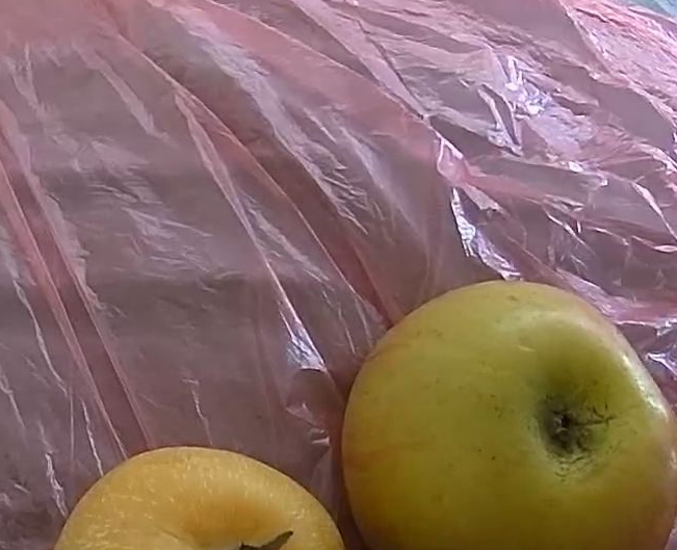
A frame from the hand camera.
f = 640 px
Is the camera more than 4.2 cm away from the large yellow-green apple seen at (x=508, y=450)? Reply YES or NO.
=> YES
Let me know the depth of the pink plastic sheet seen at (x=50, y=232). In centimetres, please. Reply in plain English.
=> In camera coordinates, the pink plastic sheet seen at (x=50, y=232) has a depth of 14.1 cm.
Compute the depth of point (x=234, y=418) in camera coordinates. In centimetres, please. Reply in plain English.
=> The camera is separated from point (x=234, y=418) by 12.6 cm.
Calculate the distance from point (x=587, y=500) to the pink plastic sheet seen at (x=50, y=232). In centimetres, please. Reply in plain English.
=> The distance of point (x=587, y=500) from the pink plastic sheet seen at (x=50, y=232) is about 12.7 cm.
Estimate how far from the lens point (x=230, y=501) is. In centimetres, please. Reply in plain English.
=> In camera coordinates, point (x=230, y=501) has a depth of 9.2 cm.
Depth-wise, how much farther is point (x=254, y=193) than point (x=111, y=307), in centimetres? Reply in plain English.
=> Point (x=254, y=193) is farther from the camera than point (x=111, y=307) by 2.8 cm.
Find which of point (x=68, y=504) and point (x=276, y=273) lies farther from the camera. Reply in plain English.
=> In terms of distance to the camera, between point (x=68, y=504) and point (x=276, y=273) the larger belongs to point (x=276, y=273).
Find the depth of point (x=587, y=500). In centimetres, please. Reply in plain English.
=> The estimated depth of point (x=587, y=500) from the camera is 9.7 cm.
